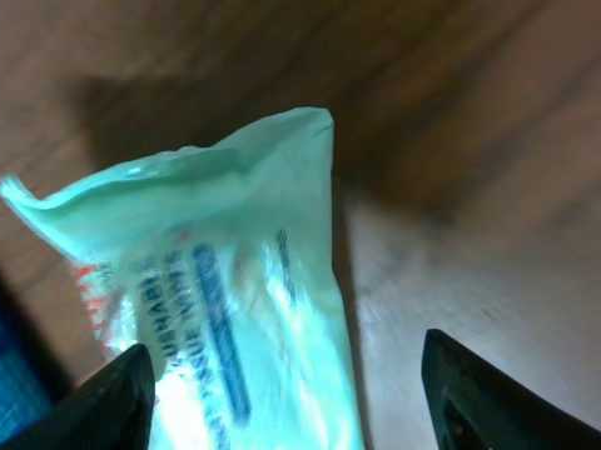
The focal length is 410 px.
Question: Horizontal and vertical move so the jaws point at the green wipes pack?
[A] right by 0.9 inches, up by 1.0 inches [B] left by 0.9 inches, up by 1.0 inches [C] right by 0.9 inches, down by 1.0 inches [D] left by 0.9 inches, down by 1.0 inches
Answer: B

